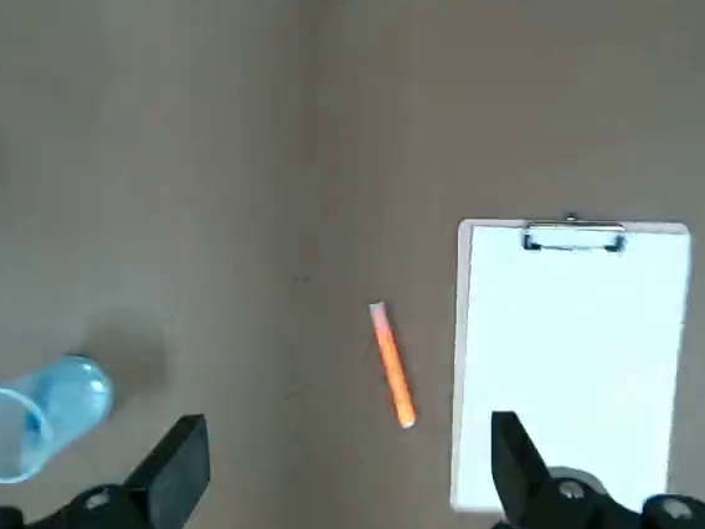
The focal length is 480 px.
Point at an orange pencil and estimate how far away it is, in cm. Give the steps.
Position in the image: (401, 399)
Opposite edges: (376, 303), (409, 427)
Apparent size = √((409 - 376)² + (427 - 303)²) = 128 px
Actual size ≈ 13.4 cm
Depth = focal length · actual size / apparent size = 480 · 13.4 / 128 = 50.2 cm
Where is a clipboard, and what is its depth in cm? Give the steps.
Position in the image: (570, 306)
Opposite edges: (455, 361), (676, 369)
Apparent size = √((676 - 455)² + (369 - 361)²) = 221 px
Actual size ≈ 22.1 cm
Depth = focal length · actual size / apparent size = 480 · 22.1 / 221 = 48.0 cm
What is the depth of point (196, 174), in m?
0.49
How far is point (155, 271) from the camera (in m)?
0.51
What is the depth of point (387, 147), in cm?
47.9
